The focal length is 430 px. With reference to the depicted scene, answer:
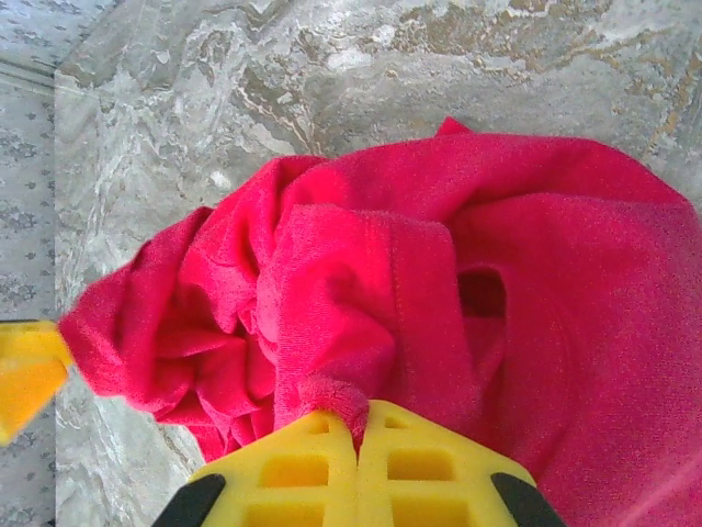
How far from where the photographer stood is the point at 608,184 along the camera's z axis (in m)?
0.176

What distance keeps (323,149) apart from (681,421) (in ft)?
0.804

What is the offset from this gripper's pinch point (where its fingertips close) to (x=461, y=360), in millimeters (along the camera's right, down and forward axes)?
(31, -7, 33)

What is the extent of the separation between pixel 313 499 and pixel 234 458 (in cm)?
1.7

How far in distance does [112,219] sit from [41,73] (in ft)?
1.249

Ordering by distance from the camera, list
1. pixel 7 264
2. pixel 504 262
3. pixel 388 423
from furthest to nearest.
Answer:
1. pixel 7 264
2. pixel 504 262
3. pixel 388 423

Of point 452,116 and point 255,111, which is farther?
point 255,111

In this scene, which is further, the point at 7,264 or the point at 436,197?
the point at 7,264

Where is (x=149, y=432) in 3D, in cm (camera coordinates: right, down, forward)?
(-21.5, 17.8, 45.1)

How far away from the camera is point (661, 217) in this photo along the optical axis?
0.156 metres

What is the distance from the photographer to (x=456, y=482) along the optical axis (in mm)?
61

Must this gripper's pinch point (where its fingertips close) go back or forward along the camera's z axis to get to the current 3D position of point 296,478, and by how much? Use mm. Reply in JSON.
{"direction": "back", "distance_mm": 21}

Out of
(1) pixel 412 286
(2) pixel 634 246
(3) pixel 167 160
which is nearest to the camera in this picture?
(1) pixel 412 286

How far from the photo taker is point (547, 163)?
0.595 feet

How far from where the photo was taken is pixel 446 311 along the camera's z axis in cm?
12.9

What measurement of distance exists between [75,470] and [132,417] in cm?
20.2

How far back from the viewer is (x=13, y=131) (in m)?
0.680

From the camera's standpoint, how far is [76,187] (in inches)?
23.39

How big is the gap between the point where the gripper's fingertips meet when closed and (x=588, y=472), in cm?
9.6

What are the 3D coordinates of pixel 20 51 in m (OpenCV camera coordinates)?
(-0.513, -0.329, 0.656)

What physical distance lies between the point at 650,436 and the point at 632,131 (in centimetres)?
12.6

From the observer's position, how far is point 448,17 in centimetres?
24.2

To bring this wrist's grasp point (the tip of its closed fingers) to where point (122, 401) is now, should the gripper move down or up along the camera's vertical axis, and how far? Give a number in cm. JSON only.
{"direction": "down", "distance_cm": 12.4}

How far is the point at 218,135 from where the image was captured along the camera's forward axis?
38.0 centimetres

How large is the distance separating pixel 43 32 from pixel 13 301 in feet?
1.327

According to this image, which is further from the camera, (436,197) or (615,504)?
(436,197)

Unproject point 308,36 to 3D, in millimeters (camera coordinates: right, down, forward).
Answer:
(-32, -166, 311)
